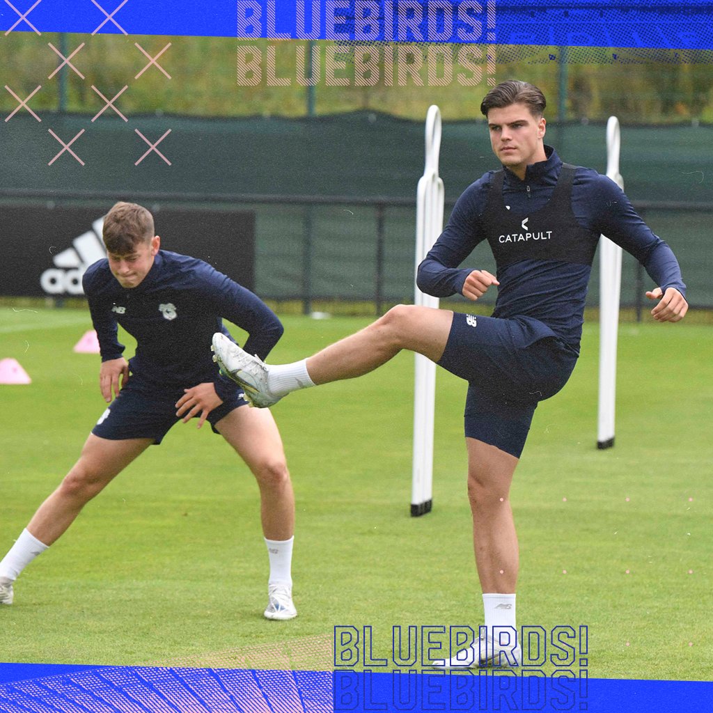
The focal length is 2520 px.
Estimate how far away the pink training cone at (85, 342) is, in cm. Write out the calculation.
Edge pixels: (73, 349), (99, 349)
Real span ≈ 25.9 cm
Apparent span = 99 - 73 = 26 px
Depth = focal length · real span / apparent span = 2520 · 25.9 / 26 = 2510.3 cm
